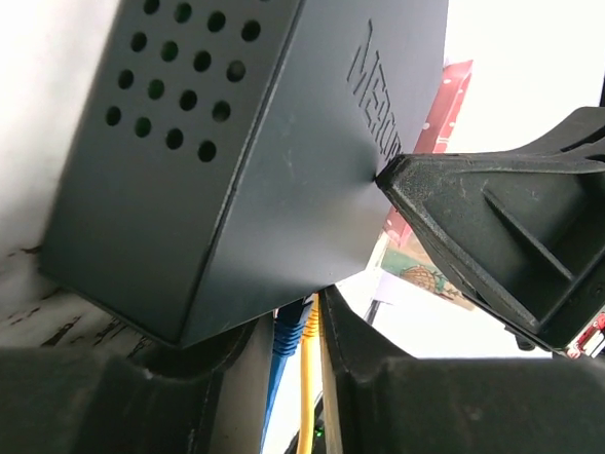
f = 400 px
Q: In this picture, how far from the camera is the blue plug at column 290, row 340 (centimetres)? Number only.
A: 14.4
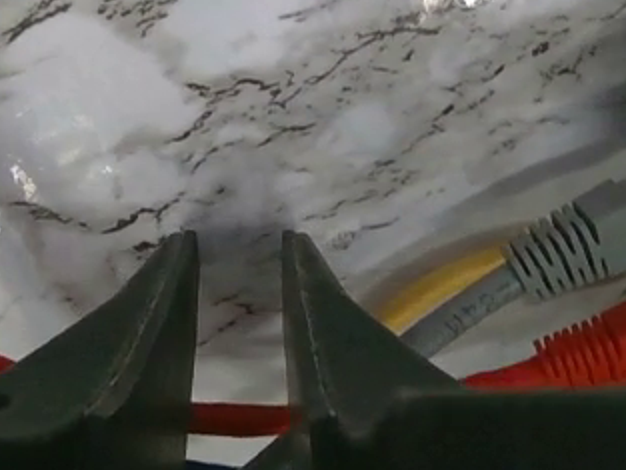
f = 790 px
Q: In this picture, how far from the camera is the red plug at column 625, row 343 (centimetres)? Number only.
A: 14.6
